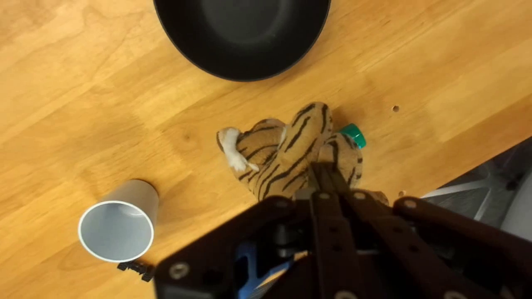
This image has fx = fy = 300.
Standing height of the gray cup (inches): 3.2
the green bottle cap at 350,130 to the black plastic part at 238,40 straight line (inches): 6.9
